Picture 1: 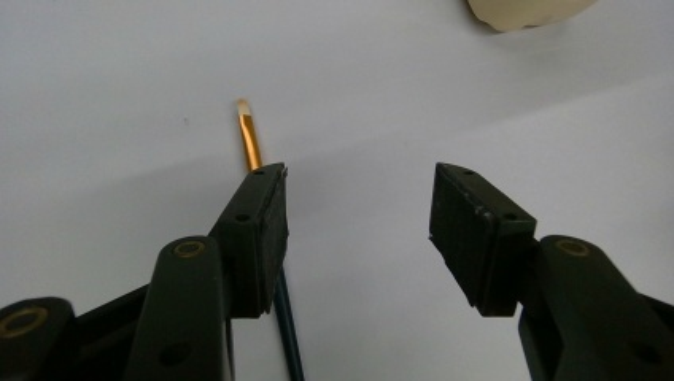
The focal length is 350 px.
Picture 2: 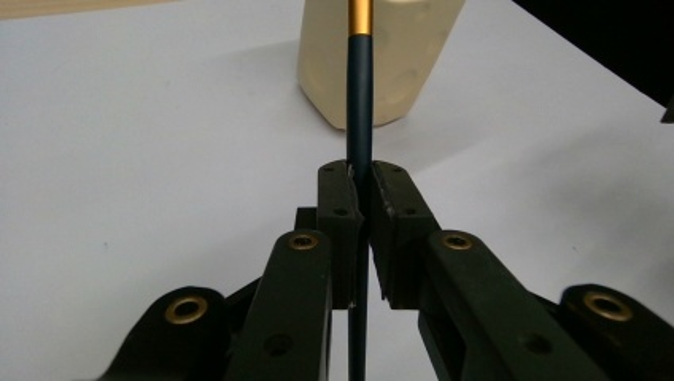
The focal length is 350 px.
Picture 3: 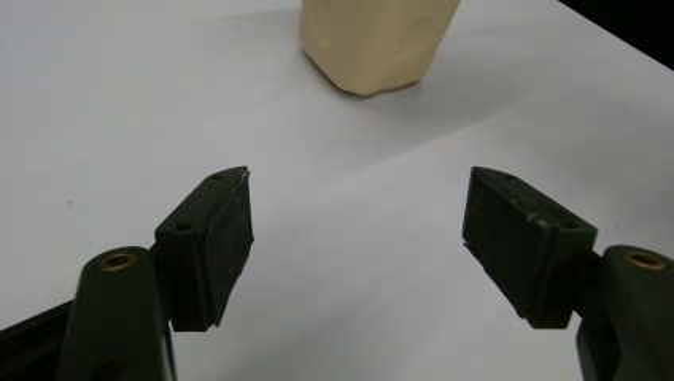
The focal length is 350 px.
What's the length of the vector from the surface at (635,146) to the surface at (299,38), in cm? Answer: Roughly 28.8 centimetres.
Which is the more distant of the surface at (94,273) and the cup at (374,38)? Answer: The cup at (374,38) is the more distant one.
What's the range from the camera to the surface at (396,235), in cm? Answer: Depth: 18.3 centimetres.
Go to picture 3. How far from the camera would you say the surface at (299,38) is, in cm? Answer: 27.7 centimetres or so.
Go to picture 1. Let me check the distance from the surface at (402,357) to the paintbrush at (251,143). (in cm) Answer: Close to 12.2 centimetres.
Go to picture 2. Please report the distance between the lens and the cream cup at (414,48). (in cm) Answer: 21.7 centimetres.
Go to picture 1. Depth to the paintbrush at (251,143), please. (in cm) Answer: Around 15.9 centimetres.
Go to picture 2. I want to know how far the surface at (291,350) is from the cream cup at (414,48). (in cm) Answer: Best guess: 21.0 centimetres.
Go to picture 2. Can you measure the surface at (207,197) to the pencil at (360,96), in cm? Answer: About 14.9 centimetres.
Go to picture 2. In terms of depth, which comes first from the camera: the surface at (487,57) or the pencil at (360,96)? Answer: The pencil at (360,96), I think.
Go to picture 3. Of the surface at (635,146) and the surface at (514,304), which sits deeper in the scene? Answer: The surface at (635,146) is further away.
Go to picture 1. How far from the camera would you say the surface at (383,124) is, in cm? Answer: About 17.9 centimetres from the camera.
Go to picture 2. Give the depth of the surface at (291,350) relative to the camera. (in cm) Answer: The surface at (291,350) sits about 4.9 centimetres away.
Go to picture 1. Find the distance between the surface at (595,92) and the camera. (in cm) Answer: The depth is 21.5 centimetres.
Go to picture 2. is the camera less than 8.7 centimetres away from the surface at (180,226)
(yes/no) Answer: no
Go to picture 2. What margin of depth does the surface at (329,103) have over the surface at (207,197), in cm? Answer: Something like 3.9 centimetres.
